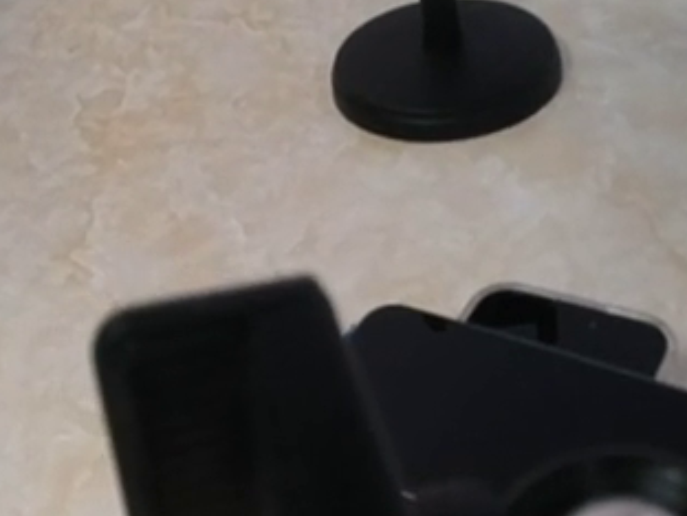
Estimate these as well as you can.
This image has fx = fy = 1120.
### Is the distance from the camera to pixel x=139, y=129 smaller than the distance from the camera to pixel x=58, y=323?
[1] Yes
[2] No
[2]

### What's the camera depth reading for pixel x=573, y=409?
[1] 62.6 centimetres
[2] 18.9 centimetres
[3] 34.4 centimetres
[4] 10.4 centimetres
[3]

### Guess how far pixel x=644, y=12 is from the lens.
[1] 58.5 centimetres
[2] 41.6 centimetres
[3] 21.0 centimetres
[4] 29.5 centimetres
[1]

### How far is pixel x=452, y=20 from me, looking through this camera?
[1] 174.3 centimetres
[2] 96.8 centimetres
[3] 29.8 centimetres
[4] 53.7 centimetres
[4]

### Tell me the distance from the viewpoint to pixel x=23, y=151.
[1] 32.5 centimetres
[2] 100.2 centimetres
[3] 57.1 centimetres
[3]

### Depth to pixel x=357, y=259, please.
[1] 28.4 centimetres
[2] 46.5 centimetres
[2]

